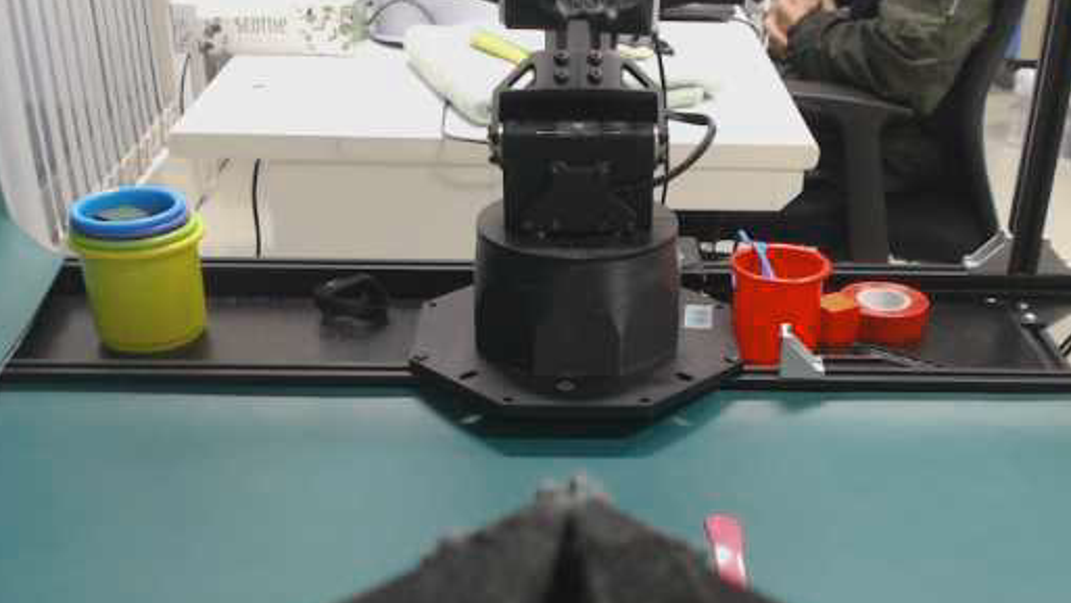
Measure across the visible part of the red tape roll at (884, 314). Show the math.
Real size ≈ 4.6 cm
Opposite edges: (859, 315), (930, 315)
Size in the image = 930 − 859 = 71 px
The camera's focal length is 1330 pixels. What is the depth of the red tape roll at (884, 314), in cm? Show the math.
Distance from the camera = focal length × real size / size in the image = 1330 × 4.6 / 71 = 86.2 cm
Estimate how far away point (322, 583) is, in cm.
60.2
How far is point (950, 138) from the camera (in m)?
1.754
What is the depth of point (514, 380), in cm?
73.4
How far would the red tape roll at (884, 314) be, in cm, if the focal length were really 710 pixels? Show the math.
Distance from the camera = focal length × real size / size in the image = 710 × 4.6 / 71 = 46.0 cm
